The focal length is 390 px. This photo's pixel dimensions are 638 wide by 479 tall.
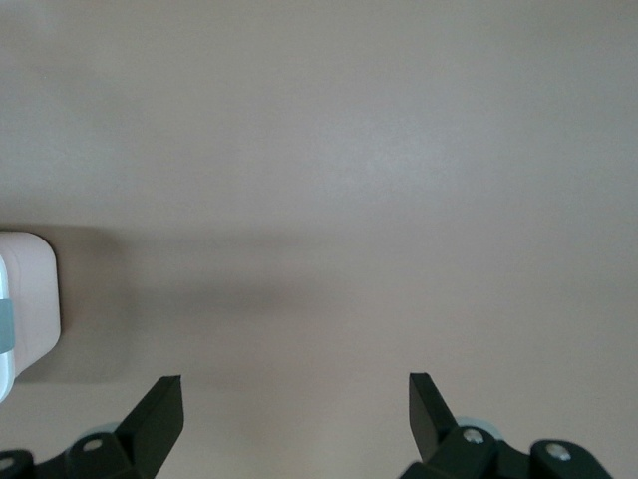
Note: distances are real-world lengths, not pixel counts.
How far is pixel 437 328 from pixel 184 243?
1.370 ft

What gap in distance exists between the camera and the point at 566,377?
2.046ft

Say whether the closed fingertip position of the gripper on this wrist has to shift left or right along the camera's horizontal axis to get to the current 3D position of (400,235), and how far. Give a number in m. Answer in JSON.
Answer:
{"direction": "right", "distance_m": 0.132}

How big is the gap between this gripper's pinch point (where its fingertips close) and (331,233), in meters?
0.436

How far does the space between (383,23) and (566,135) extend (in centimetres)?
32.0

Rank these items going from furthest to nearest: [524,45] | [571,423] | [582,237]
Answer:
[571,423]
[582,237]
[524,45]

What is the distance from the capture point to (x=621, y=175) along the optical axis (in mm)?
580

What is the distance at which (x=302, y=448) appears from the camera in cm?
64.0

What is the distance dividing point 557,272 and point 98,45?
77.3cm

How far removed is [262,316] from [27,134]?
1.468ft

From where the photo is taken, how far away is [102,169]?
579 millimetres

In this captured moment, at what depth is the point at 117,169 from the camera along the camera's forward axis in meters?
0.579

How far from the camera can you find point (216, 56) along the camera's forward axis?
559 mm

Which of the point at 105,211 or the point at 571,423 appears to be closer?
the point at 105,211

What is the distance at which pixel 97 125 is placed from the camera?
1.873 feet

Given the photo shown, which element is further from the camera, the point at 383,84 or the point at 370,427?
the point at 370,427

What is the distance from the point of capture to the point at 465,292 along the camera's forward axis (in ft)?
1.985

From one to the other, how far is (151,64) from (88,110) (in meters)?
0.117

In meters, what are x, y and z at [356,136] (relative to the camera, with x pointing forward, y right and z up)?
(0.574, 0.052, 0.156)

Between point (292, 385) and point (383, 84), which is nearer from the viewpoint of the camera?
point (383, 84)

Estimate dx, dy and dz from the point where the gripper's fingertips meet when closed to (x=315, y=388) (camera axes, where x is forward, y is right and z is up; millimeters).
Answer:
(462, 1, -180)

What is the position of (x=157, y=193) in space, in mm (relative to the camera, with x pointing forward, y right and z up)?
(584, -250, 73)

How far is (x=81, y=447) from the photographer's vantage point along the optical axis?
0.332 ft

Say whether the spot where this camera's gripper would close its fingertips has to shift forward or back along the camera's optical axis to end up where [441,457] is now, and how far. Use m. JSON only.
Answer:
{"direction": "back", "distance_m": 0.068}

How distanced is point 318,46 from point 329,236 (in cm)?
27.8

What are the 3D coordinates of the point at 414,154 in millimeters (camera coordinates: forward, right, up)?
(577, 139, 130)

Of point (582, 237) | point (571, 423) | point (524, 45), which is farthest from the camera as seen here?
point (571, 423)
